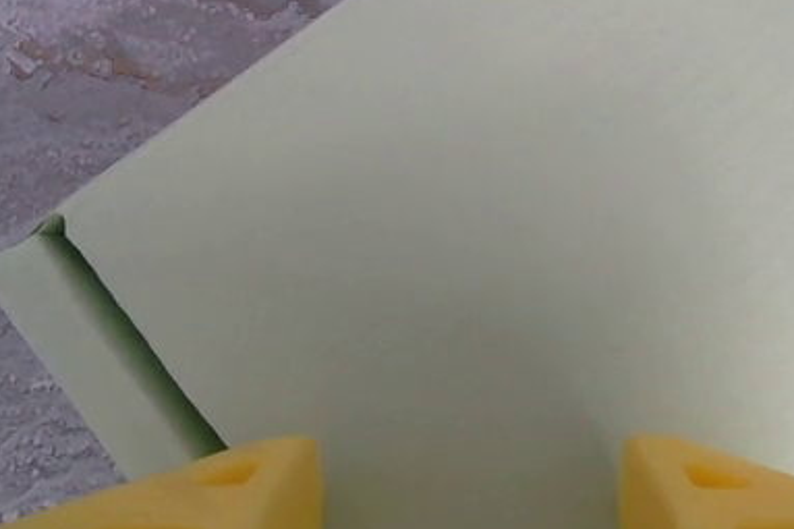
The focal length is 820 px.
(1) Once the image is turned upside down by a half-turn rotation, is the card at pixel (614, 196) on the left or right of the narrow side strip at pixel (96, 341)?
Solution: left
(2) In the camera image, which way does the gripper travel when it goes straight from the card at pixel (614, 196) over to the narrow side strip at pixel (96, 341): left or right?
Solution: left
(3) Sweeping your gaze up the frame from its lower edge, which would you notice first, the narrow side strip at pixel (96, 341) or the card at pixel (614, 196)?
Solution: the narrow side strip
